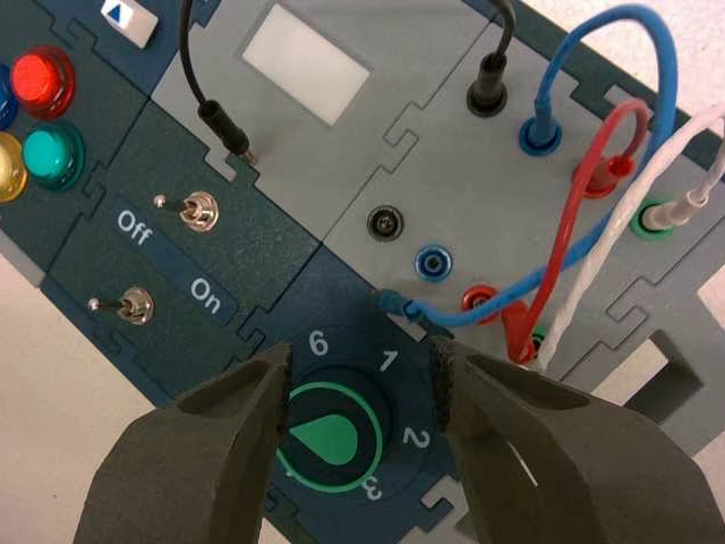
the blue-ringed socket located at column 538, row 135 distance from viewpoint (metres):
0.160
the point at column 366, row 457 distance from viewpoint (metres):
0.169
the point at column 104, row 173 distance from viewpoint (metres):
0.208
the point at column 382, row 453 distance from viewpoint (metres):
0.170
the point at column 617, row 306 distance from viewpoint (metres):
0.167
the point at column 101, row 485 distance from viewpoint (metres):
0.067
